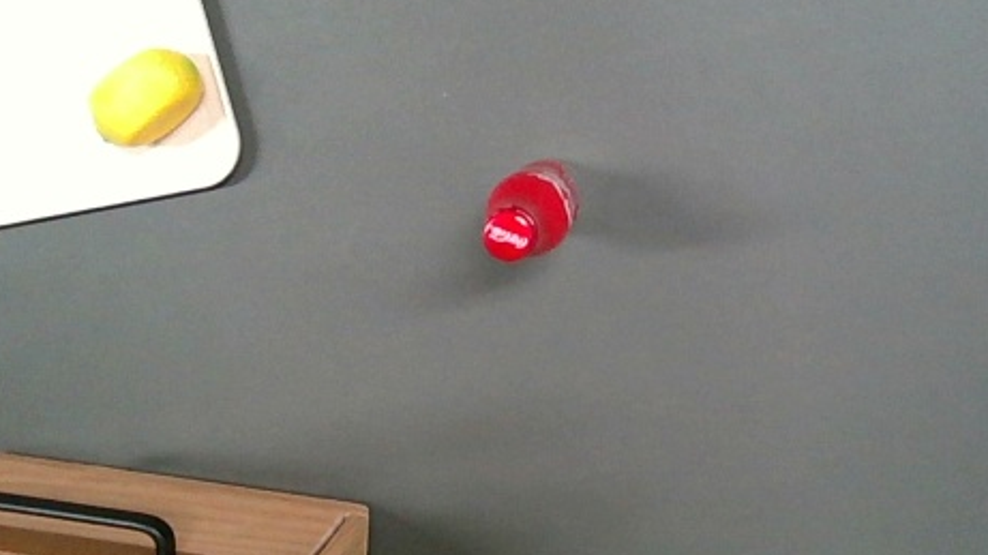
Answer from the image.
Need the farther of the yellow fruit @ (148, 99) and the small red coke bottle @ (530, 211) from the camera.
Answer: the yellow fruit
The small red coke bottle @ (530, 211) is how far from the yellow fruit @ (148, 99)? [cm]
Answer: 28.7 cm
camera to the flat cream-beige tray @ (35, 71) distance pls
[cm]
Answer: 58.1 cm
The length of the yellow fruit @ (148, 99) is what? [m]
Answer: 0.081 m
